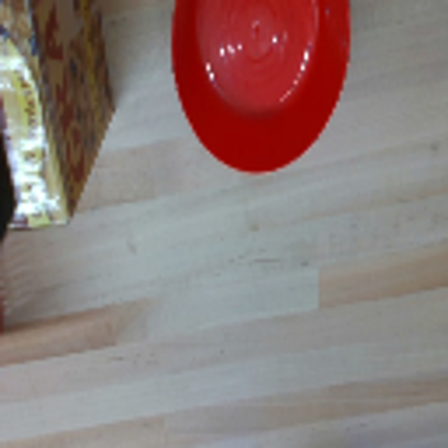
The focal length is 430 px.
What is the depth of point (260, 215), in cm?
37.1
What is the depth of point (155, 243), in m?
0.38
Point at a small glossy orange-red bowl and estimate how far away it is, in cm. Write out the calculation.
Location: (260, 82)
Edge pixels: (180, 85), (341, 85)
Apparent size = 341 - 180 = 161 px
True size ≈ 11.4 cm
Distance = focal length · true size / apparent size = 430 · 11.4 / 161 = 30.4 cm
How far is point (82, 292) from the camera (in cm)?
39.4
